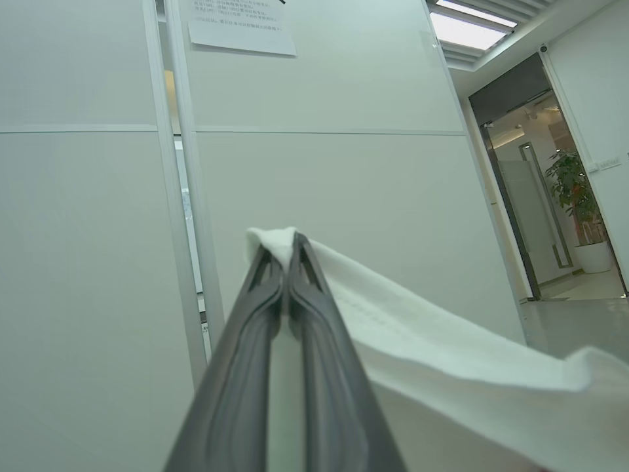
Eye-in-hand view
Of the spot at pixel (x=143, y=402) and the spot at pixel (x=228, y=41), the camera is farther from the spot at pixel (x=228, y=41).
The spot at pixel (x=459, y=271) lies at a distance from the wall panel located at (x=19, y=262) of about 111.2 centimeters.
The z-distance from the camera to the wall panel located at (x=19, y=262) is 52.3 centimeters.
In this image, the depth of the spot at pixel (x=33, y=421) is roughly 49.4 centimeters.
